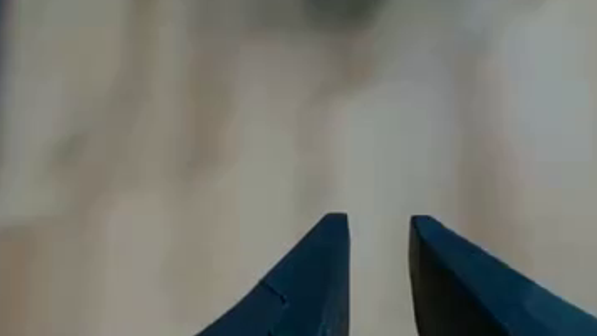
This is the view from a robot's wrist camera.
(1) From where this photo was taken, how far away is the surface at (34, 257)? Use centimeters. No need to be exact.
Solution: 37
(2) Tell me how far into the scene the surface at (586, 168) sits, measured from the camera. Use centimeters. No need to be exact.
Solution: 32
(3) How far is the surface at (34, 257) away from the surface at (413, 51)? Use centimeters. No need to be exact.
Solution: 29
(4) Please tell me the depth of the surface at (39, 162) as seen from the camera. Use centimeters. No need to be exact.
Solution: 38
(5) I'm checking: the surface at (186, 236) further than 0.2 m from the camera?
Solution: yes
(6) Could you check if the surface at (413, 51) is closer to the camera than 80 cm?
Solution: yes
